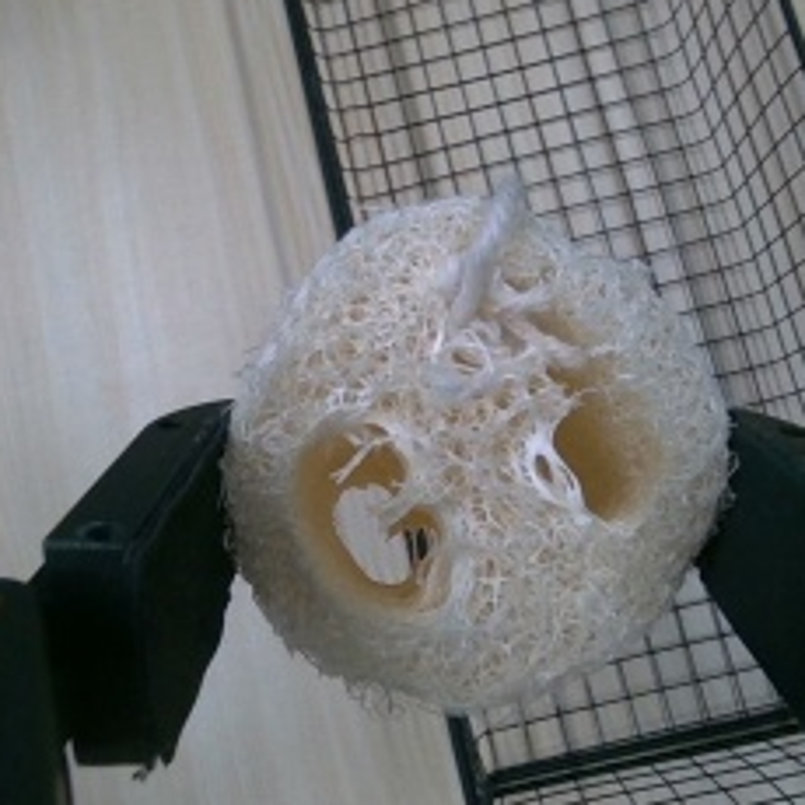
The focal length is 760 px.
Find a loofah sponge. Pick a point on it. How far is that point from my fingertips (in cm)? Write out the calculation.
Where the fingertips would meet: at (454, 439), depth ≈ 11.2 cm
Loofah sponge: at (474, 456), depth ≈ 7.8 cm
Ahead = object depth − fingertip depth = 7.8 − 11.2 = -3.4 cm
Right of the fingertips ≈ -0.1 cm
Down from the fingertips ≈ 0.0 cm
Distance = √(ahead² + right² + down²) = √((-3.4)² + (-0.1)² + 0.0²) = 3.4 cm
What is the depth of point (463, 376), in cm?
7.7
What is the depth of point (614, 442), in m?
0.081
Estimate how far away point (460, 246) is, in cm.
7.8
